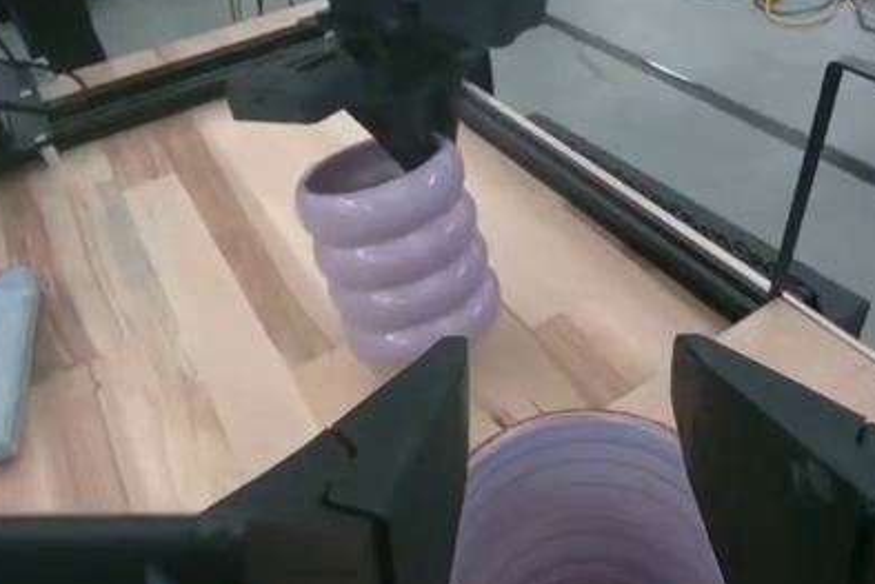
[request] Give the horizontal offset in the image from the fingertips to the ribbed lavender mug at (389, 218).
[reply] About 61 millimetres to the left, I think.
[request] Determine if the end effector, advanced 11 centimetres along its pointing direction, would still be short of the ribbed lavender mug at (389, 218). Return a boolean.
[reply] True
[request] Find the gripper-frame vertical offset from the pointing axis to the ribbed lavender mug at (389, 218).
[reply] It's 50 millimetres down in the gripper's frame.
